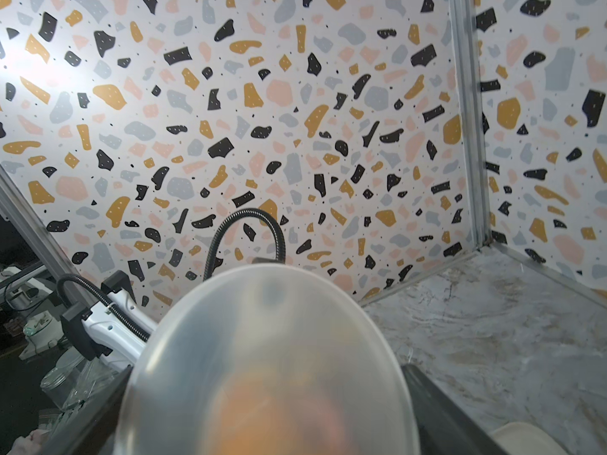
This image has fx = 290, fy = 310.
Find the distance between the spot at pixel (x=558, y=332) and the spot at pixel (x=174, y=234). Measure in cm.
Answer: It comes to 80.6 cm.
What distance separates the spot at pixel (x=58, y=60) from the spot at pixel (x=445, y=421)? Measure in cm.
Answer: Approximately 74.6 cm.
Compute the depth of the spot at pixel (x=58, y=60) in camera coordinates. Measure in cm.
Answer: The camera is 49.1 cm from the spot at pixel (x=58, y=60).
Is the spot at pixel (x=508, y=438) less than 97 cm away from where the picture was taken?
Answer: Yep.
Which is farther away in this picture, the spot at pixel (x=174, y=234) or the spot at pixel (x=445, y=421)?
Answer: That's the spot at pixel (x=174, y=234).
